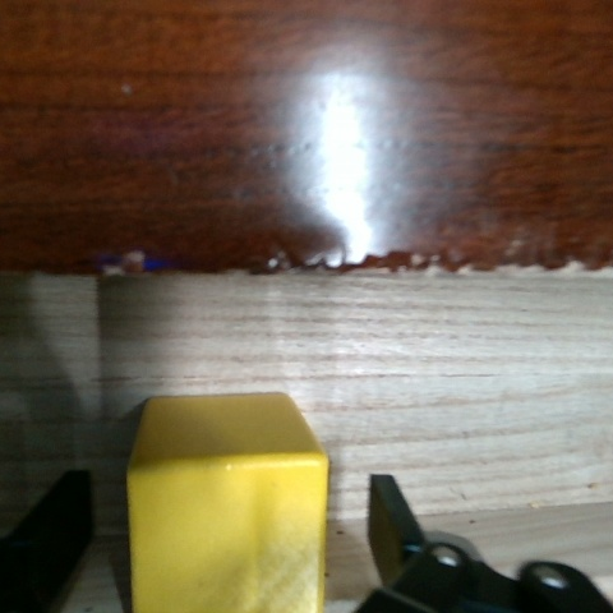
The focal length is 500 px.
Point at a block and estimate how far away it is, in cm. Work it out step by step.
Pixel: (229, 471)
Edge pixels: (128, 503), (326, 503)
Size in the image = 326 − 128 = 198 px
Physical size ≈ 4.9 cm
Depth = focal length × physical size ÷ size in the image = 500 × 4.9 ÷ 198 = 12.4 cm
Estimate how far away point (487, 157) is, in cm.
7.6
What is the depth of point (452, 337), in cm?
17.8
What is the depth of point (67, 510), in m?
0.132
